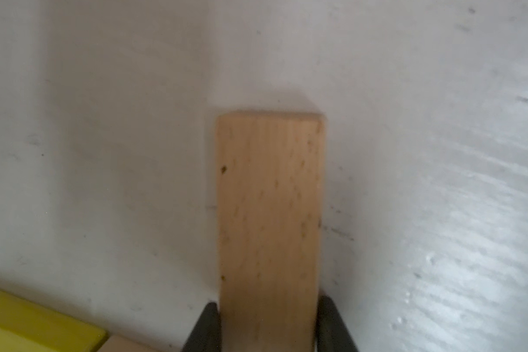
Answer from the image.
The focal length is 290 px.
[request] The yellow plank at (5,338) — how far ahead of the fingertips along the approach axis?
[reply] 0.007 meters ahead.
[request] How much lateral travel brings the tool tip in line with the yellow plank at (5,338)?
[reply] Close to 0.099 meters left.
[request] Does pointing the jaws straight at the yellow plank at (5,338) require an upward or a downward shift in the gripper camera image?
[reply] Move the hand down.
